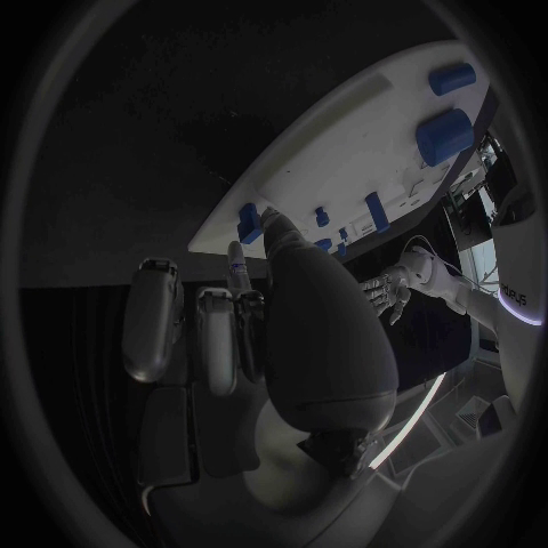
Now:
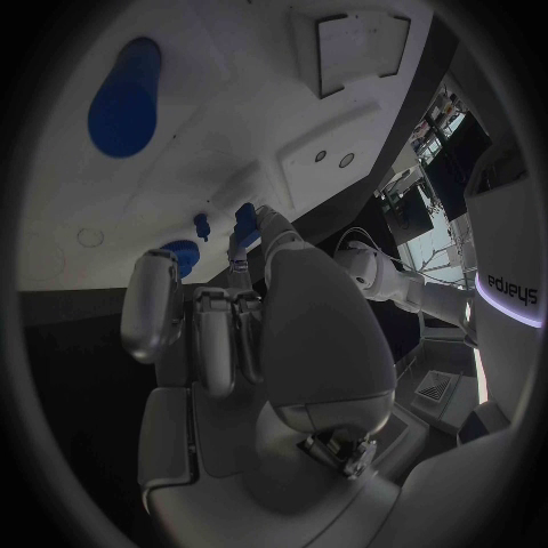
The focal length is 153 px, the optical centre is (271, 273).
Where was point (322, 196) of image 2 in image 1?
[398, 216]
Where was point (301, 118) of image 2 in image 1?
[397, 192]
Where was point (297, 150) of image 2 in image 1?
[393, 204]
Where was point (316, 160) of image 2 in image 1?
[400, 206]
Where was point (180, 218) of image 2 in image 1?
[336, 228]
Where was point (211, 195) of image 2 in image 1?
[352, 220]
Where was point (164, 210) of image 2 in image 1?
[334, 225]
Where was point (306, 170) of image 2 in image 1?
[394, 210]
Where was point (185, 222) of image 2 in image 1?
[336, 230]
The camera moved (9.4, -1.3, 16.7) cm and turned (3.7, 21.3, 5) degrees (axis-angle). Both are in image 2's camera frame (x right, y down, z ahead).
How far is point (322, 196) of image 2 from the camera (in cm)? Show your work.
In image 1: (398, 216)
Lens distortion: too large to triangulate
Depth ≈ 22.9 cm
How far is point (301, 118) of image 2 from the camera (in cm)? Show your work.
In image 1: (397, 192)
Lens distortion: too large to triangulate
Depth ≈ 9.3 cm
